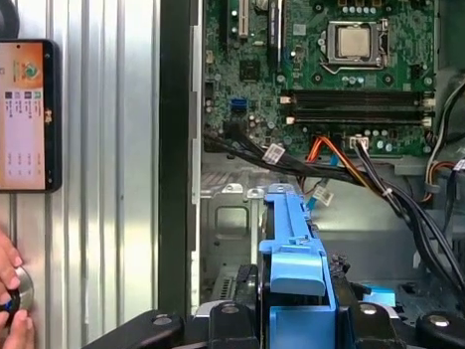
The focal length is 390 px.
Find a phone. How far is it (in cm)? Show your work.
Location: (21, 73)
Opposite edges: (22, 40), (22, 192)
Apparent size = 192 - 40 = 152 px
True size ~ 16.5 cm
Depth = focal length * true size / apparent size = 390 * 16.5 / 152 = 42.3 cm
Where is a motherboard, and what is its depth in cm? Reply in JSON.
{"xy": [321, 31], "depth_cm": 41.7}
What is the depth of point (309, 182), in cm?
38.0
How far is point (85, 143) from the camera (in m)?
0.435
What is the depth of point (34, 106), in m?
0.421
